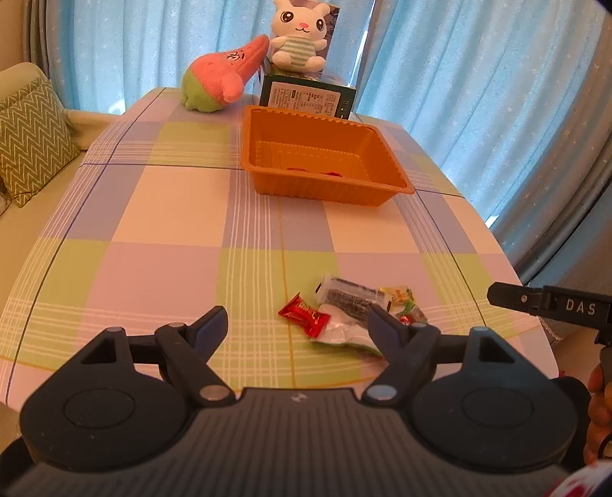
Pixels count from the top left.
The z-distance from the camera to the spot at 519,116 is 74.5cm.
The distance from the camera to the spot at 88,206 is 32.6cm.
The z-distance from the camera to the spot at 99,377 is 5.5cm.
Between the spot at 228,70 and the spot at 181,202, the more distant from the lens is the spot at 228,70.
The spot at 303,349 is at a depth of 27.4cm.
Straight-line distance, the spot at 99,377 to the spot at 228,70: 65.5cm.
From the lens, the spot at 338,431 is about 4.8cm away.
